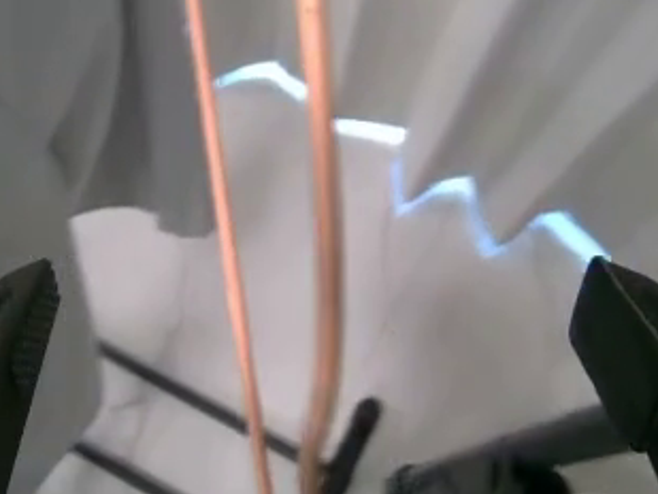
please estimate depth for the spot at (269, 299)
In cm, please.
109.3
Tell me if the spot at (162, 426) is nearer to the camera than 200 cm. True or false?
true
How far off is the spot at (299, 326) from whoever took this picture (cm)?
108.2
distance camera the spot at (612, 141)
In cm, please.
92.5
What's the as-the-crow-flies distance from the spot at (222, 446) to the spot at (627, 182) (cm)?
68.4
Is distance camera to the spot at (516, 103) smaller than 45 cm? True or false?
false
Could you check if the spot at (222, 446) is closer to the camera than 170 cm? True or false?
true
